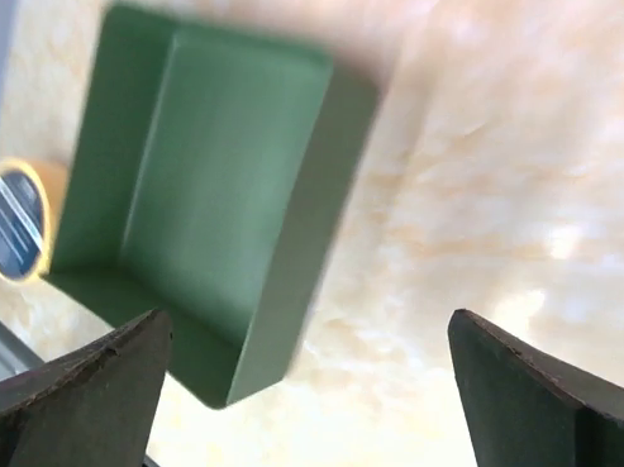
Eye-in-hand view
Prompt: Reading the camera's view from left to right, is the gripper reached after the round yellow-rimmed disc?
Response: Yes

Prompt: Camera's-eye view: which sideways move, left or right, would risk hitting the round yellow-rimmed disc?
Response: Left

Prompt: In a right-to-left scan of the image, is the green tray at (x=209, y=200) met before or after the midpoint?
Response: After

